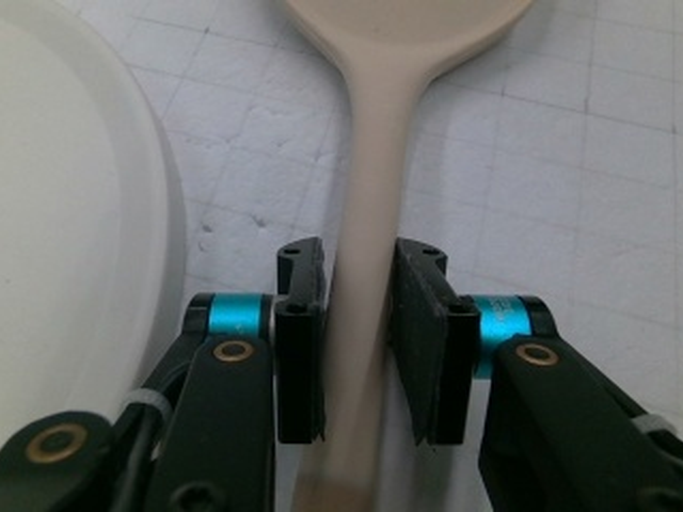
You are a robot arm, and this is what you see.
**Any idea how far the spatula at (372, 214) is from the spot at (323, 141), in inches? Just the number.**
1.7

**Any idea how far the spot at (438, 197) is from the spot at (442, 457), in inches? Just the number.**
2.6

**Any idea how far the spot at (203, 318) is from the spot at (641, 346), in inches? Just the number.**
4.0

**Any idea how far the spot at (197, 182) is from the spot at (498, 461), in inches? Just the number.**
3.9

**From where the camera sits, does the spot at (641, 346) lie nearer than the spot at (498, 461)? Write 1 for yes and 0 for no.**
0

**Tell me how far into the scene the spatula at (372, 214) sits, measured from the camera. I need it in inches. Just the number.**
3.9

